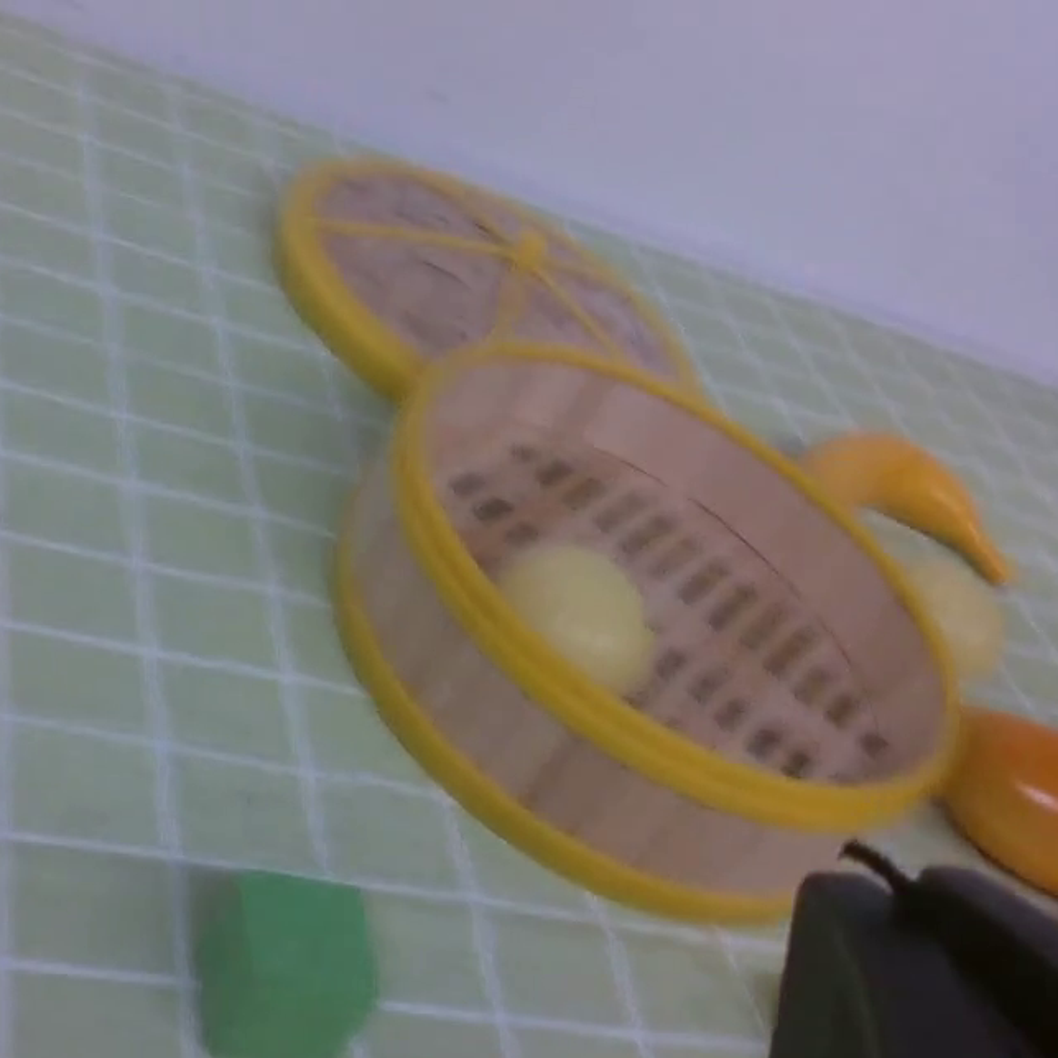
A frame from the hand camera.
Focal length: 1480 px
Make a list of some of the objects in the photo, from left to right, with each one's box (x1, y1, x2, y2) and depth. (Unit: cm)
round wooden lid: [278, 160, 699, 400]; 67.3 cm
round wooden box: [334, 342, 961, 920]; 56.5 cm
cream colored ball: [497, 545, 657, 694]; 48.2 cm
orange curved toy: [798, 431, 1014, 586]; 73.8 cm
cream colored ball: [903, 555, 1005, 684]; 66.2 cm

